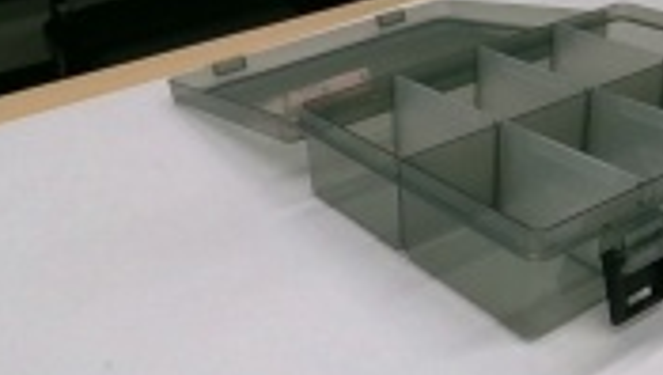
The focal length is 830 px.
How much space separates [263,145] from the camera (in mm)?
397

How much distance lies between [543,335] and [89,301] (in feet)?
0.509

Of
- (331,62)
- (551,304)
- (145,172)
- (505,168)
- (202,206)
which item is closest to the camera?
(551,304)

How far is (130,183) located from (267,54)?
144mm

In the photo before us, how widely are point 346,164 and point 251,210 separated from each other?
0.154 ft

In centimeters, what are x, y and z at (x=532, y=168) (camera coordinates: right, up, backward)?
(7.1, 0.7, -29.8)

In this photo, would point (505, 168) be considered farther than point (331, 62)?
No

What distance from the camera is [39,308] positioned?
0.286 m

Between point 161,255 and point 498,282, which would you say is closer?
point 498,282

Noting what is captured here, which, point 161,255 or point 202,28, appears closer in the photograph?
point 161,255

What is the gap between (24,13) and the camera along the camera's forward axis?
5.234 feet

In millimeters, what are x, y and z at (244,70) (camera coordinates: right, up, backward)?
(-50, 66, -463)

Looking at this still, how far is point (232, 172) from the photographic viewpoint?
371 mm

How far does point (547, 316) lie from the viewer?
0.261 metres

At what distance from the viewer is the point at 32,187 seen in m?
0.369

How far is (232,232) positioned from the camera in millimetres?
325

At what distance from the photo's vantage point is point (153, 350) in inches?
10.40

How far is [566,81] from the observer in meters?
0.340

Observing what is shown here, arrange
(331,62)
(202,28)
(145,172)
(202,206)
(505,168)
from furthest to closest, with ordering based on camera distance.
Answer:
(202,28) → (331,62) → (145,172) → (202,206) → (505,168)

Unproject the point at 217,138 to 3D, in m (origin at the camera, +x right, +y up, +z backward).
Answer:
(-0.057, 0.024, -0.405)

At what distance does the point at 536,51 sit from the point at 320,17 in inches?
9.28

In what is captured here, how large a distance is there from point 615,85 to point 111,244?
0.213 m
